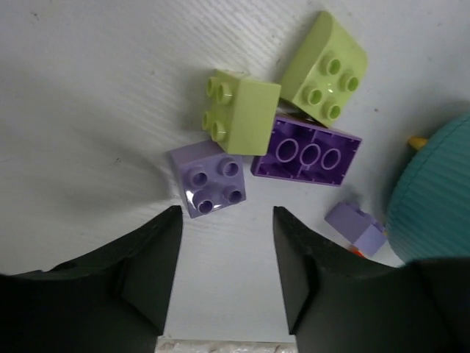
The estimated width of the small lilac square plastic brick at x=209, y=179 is 3cm.
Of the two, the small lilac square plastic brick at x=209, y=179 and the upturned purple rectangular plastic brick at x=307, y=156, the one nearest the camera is the small lilac square plastic brick.
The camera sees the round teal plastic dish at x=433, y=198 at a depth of 19cm.
